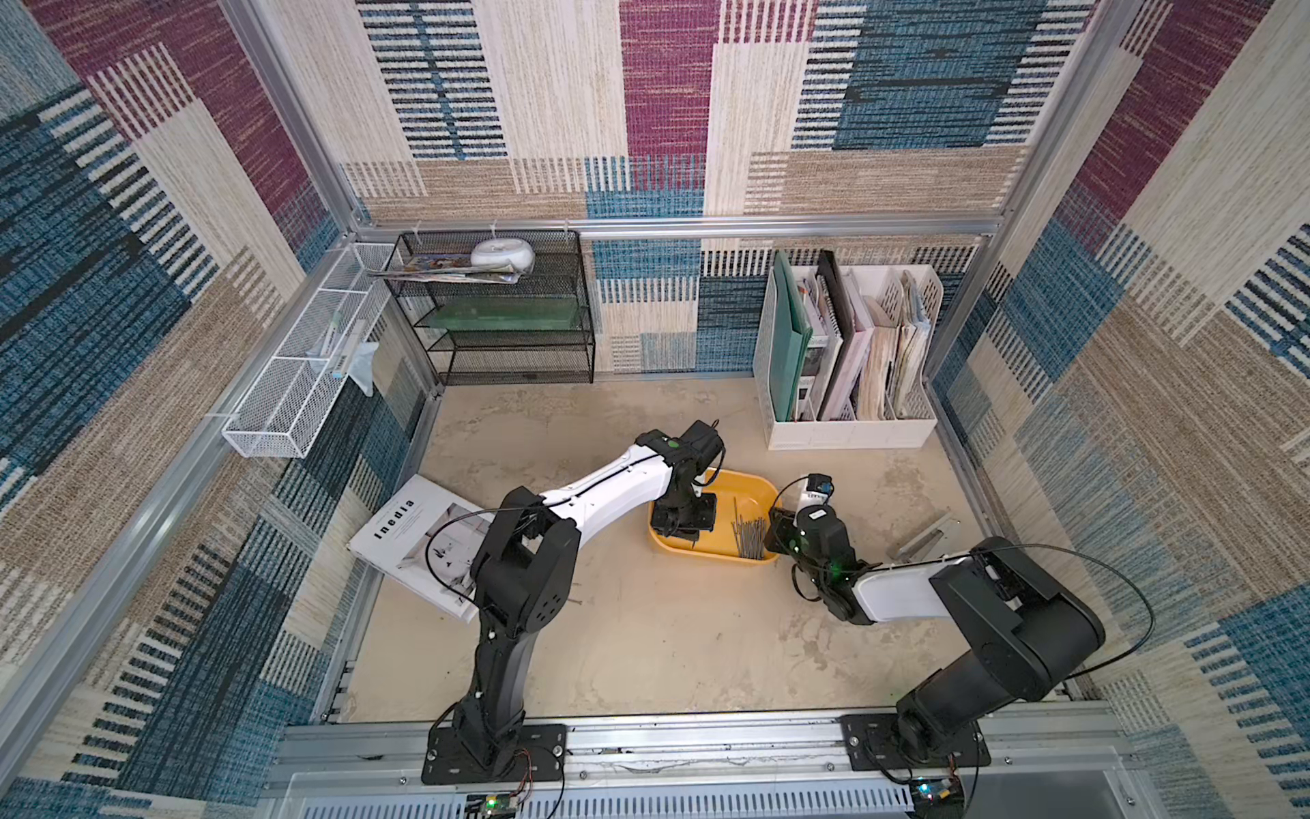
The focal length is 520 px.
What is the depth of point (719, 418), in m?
1.16
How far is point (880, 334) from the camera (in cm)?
98.6
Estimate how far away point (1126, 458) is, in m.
0.74
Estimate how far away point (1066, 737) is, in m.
0.78
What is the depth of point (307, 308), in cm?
79.1
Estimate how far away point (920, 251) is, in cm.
103.4
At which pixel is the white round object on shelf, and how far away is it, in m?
(503, 252), 0.910 m
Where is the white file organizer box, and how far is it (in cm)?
(845, 355), 90.2 cm
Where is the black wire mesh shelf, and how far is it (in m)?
(492, 307), 1.096 m
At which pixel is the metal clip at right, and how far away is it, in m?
(943, 534), 0.941 m
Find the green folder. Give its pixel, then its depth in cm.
(793, 329), 86.8 cm
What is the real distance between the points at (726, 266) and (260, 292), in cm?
78.6
